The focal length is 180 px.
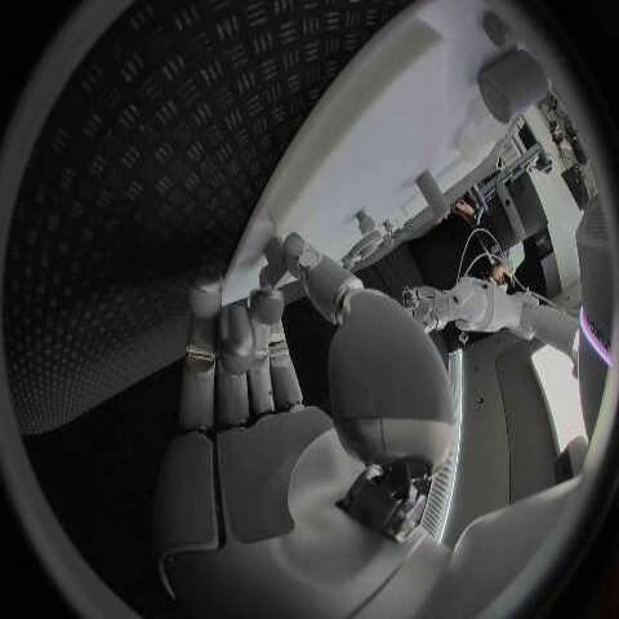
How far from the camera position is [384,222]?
0.241 meters

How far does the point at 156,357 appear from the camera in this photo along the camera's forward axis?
16.6 centimetres

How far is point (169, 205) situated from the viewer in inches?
2.18

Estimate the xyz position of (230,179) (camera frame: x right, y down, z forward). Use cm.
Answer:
(-3.4, -4.6, 6.6)

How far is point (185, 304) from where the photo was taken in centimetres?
12.6

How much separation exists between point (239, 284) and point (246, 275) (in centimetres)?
1.3

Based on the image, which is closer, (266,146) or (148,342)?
(266,146)

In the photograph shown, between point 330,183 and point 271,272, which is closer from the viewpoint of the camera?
point 330,183

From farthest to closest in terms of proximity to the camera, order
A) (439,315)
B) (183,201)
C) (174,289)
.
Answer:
(439,315), (174,289), (183,201)

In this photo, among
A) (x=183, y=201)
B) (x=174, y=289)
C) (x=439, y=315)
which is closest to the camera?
(x=183, y=201)

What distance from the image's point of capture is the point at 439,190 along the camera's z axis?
0.357 feet

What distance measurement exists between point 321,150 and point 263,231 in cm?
5.7

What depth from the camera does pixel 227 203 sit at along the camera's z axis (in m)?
0.076

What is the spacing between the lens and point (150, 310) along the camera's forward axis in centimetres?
9.7

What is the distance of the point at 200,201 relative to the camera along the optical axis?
6.5 cm

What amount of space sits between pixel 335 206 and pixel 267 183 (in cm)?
4.2

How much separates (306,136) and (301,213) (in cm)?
3.2

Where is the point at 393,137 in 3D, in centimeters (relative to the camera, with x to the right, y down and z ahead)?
(4.3, -6.7, 6.3)

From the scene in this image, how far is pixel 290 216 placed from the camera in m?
0.082

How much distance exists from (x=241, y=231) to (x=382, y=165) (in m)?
0.090

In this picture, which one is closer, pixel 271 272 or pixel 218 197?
pixel 218 197

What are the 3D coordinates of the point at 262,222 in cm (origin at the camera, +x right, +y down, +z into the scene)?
(-2.5, -4.1, 9.6)
